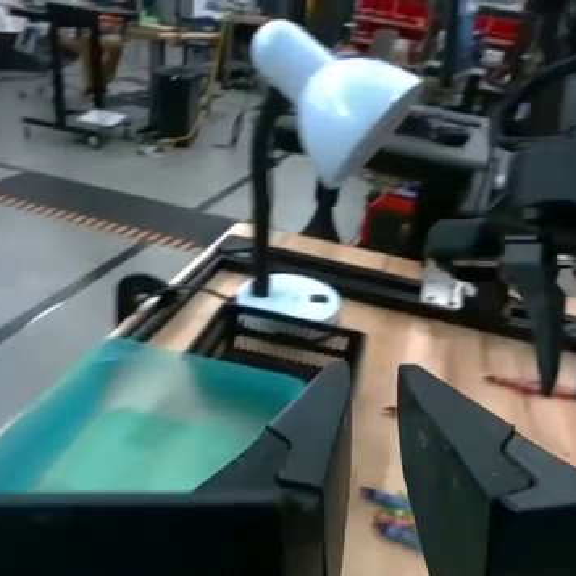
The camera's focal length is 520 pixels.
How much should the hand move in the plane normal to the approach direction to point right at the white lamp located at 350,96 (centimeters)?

Right by 0.8 centimeters and up by 6.4 centimeters.

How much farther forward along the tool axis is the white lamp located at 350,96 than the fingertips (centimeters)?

39.2 centimeters.

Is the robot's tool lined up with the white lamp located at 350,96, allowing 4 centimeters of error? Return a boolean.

False

